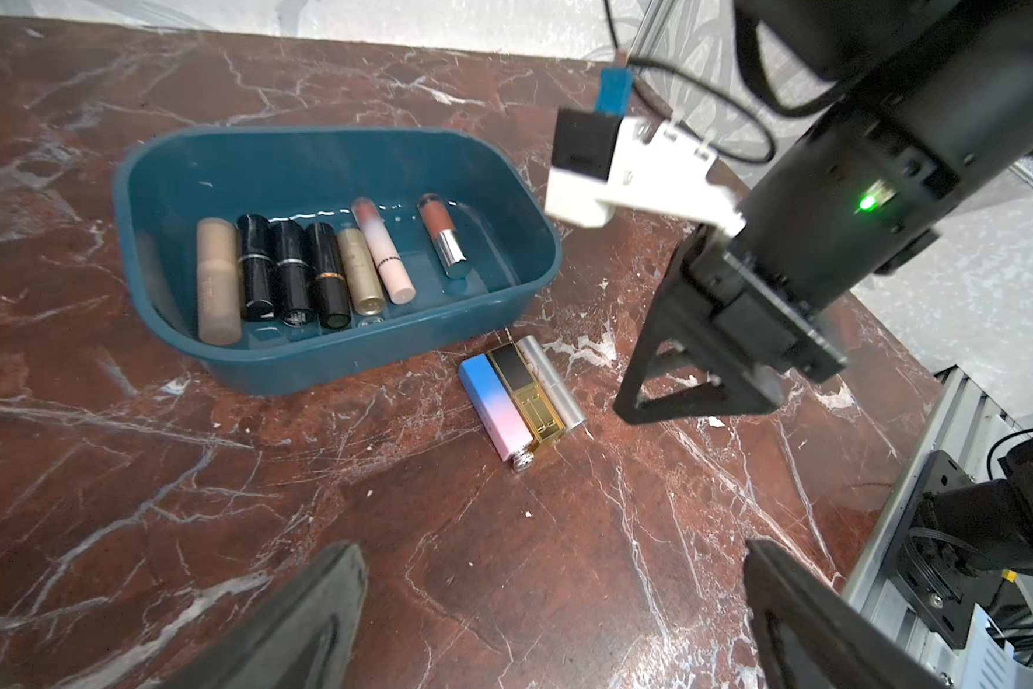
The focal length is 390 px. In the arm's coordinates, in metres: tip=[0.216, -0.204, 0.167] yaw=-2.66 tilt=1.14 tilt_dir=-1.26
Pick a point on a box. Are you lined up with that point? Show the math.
Box: pixel (355, 355)
Going straight down, the gripper lands at: (449, 614)
Offset right in the image ≈ -0.078 m
Offset up in the image ≈ 0.115 m
Image right, in the arm's axes = (cos(yaw), sin(yaw)) = (cos(-2.66), sin(-2.66)) = (-0.886, -0.463)
Image up, in the arm's axes = (-sin(yaw), cos(yaw)) = (0.463, -0.886)
Move = offset right * image right + offset up * image up = -0.078 * (-0.886, -0.463) + 0.115 * (0.463, -0.886) = (0.122, -0.066) m
Goal = tip + move = (0.216, -0.204) + (0.122, -0.066) = (0.338, -0.270) m
Distance to move = sqrt(0.122^2 + (-0.066)^2) = 0.139 m
Lined up (within 0.02 m)? 0.139 >= 0.02, so no
